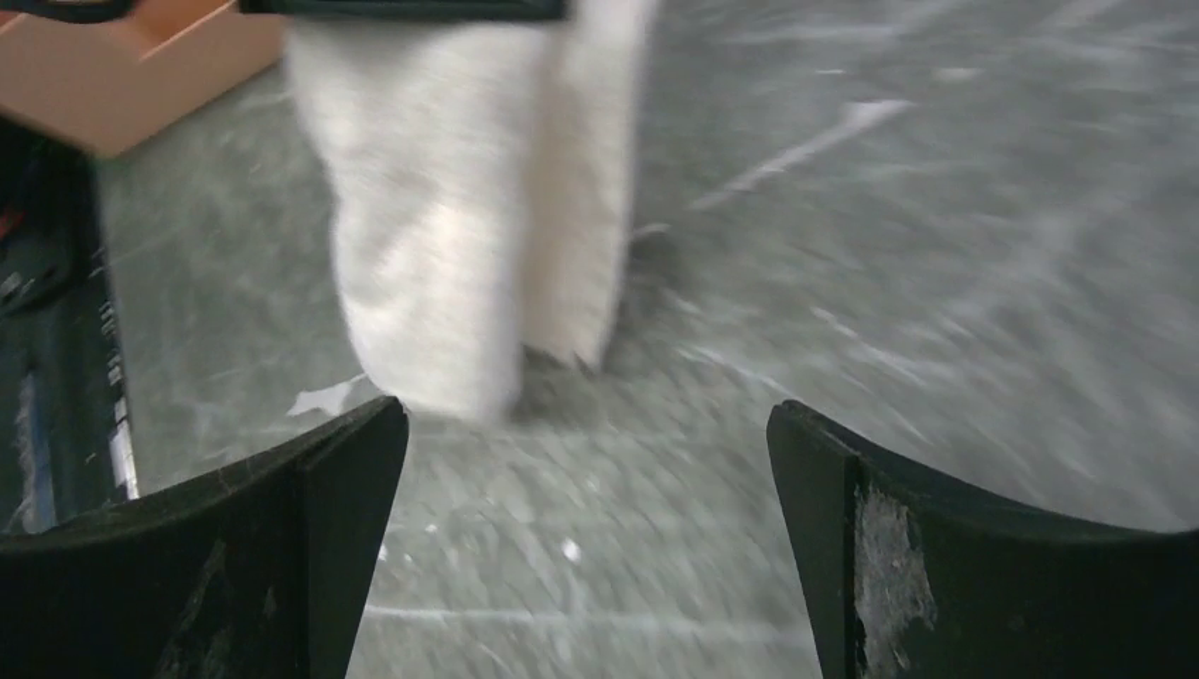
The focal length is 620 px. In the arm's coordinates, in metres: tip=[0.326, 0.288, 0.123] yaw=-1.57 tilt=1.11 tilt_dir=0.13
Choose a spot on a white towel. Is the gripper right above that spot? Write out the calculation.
White towel: at (468, 119)
Going straight down, the gripper lands at: (673, 440)
Error right in the picture ≈ -0.043 m
Error up in the picture ≈ 0.094 m
Picture right, in the arm's axes = (cos(yaw), sin(yaw)) = (cos(-1.57), sin(-1.57)) = (0.001, -1.000)
Picture up, in the arm's axes = (-sin(yaw), cos(yaw)) = (1.000, 0.001)
Move = error right · picture right + error up · picture up = -0.043 · (0.001, -1.000) + 0.094 · (1.000, 0.001) = (0.094, 0.043) m
Goal = tip + move = (0.326, 0.288) + (0.094, 0.043) = (0.420, 0.331) m
Length of the move = √(0.094² + 0.043²) = 0.103 m
Lined up (within 0.02 m)? 0.103 ≥ 0.02, so no
